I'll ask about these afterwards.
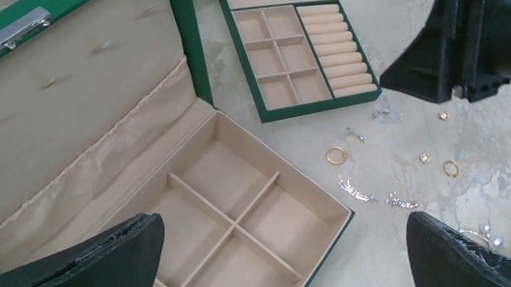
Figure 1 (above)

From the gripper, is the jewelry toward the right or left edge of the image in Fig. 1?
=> Right.
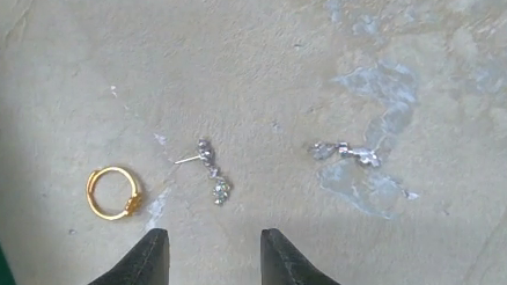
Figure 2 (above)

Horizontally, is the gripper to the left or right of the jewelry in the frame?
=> Right.
